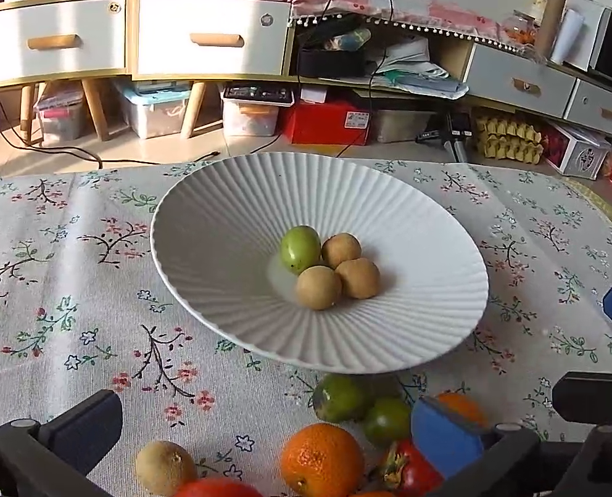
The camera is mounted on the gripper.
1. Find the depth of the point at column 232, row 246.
Roughly 288 millimetres.
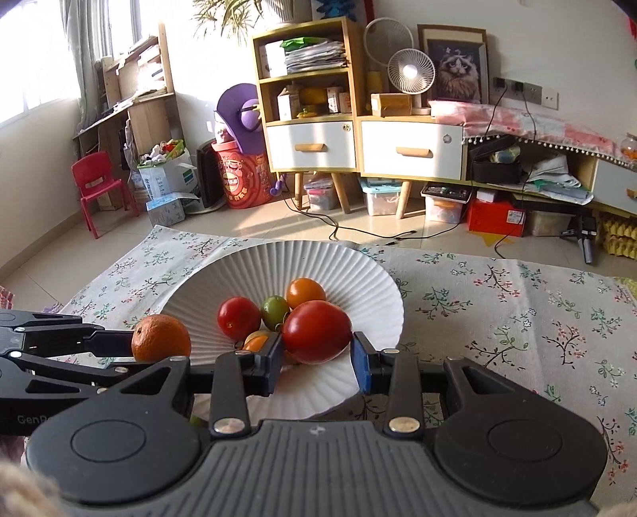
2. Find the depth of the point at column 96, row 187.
Roughly 1482 millimetres.
